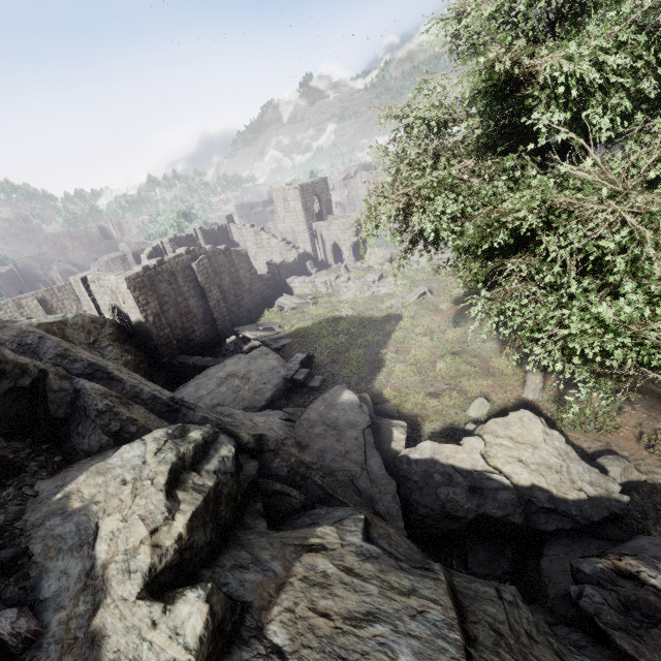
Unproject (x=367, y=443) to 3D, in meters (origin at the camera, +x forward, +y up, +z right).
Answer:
(10.82, -3.70, 1.20)

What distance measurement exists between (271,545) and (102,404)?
4.54 m

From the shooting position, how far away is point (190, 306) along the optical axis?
2375 centimetres

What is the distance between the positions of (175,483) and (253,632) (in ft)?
8.19

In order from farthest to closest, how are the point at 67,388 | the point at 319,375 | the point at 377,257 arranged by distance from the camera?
the point at 377,257, the point at 319,375, the point at 67,388

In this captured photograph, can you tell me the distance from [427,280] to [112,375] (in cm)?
2336

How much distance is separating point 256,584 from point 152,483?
2.21m

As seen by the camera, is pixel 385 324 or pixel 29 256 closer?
pixel 385 324

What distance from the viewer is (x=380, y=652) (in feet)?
10.6

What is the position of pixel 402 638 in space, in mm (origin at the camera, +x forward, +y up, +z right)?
(3369, -3143, 732)

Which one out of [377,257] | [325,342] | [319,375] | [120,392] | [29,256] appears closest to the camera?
[120,392]

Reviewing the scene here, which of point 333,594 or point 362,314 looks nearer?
point 333,594

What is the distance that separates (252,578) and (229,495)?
1553 millimetres

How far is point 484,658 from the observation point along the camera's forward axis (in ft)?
10.7

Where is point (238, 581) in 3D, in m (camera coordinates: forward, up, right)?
(4.39, -3.34, -1.23)

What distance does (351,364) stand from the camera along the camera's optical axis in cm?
1764

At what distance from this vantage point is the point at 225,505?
18.2 feet

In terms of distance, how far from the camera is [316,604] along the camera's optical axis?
391 cm

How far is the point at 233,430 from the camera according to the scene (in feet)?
27.1

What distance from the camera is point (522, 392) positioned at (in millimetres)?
13289

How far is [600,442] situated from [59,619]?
1345cm

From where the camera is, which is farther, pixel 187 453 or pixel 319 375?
pixel 319 375

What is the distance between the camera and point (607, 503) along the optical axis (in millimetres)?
7633
